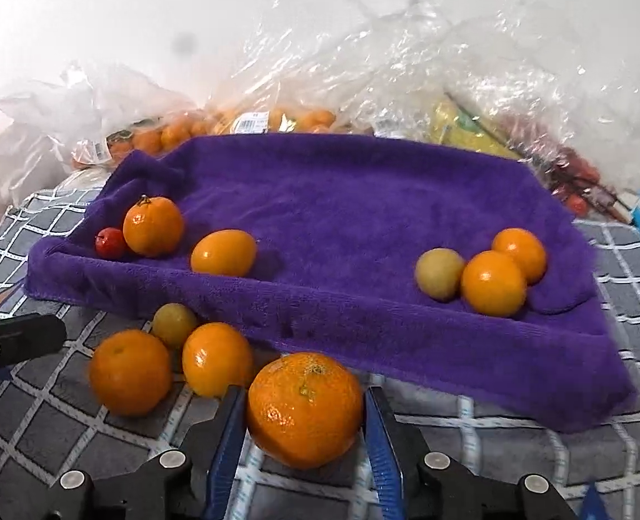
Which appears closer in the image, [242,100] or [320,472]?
[320,472]

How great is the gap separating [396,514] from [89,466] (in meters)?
0.132

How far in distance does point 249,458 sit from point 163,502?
0.069m

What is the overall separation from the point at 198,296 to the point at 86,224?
5.34 inches

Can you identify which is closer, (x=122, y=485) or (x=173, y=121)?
(x=122, y=485)

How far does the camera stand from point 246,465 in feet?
0.373

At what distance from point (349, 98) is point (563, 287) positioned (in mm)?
310

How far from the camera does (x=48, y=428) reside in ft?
0.381

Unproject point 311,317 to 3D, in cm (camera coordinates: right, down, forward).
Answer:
(-0.3, 2.3, 13.9)

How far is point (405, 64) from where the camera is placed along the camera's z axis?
1.076 feet

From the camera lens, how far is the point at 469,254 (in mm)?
207

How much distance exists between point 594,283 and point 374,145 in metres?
0.212

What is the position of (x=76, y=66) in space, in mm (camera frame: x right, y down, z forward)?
(-278, -244, 282)

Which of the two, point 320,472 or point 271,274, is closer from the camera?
point 320,472

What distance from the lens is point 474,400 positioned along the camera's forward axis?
13.3cm

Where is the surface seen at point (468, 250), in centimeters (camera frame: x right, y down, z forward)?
(9.7, -0.8, 20.9)

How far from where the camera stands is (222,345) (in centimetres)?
13.4

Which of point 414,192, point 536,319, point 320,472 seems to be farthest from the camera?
point 414,192

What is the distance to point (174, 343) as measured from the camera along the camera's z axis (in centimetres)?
14.5

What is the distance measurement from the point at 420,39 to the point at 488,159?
0.171 m

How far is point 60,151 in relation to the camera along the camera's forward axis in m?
0.479

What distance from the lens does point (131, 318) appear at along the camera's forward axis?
0.179 meters

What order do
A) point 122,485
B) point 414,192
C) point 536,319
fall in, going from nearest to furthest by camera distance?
point 122,485
point 536,319
point 414,192
